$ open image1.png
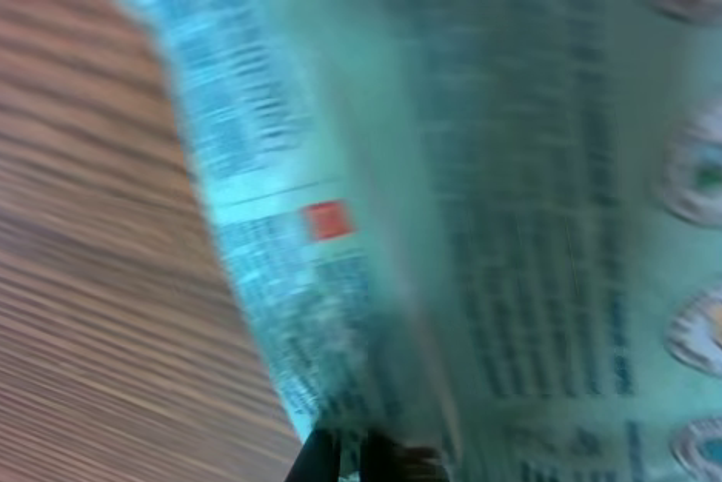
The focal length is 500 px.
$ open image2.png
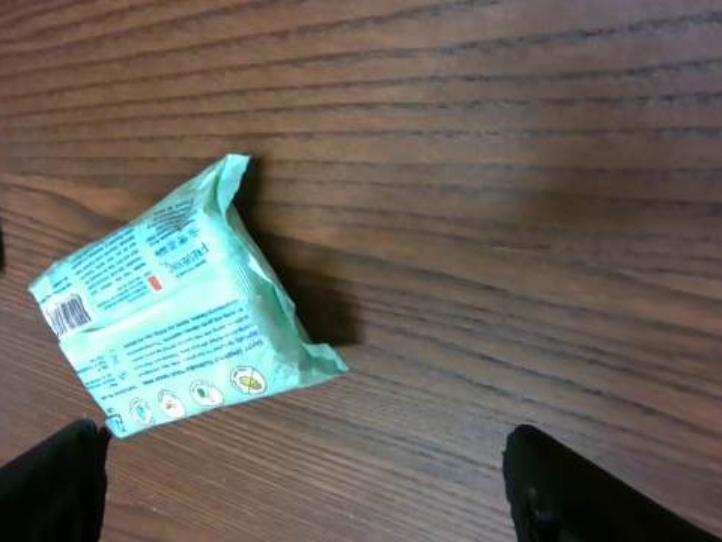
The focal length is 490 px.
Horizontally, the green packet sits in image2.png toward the left.
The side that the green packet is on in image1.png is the right.
